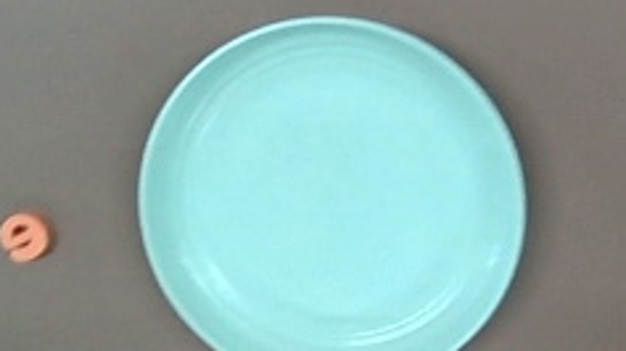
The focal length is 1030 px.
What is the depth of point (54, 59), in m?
0.541
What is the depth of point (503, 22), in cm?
52.8
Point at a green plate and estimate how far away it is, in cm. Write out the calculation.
Location: (334, 207)
Opposite edges: (138, 204), (526, 204)
Size in the image = 526 - 138 = 388 px
Actual size ≈ 20.1 cm
Depth = focal length * actual size / size in the image = 1030 * 20.1 / 388 = 53.4 cm
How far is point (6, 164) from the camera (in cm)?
55.5
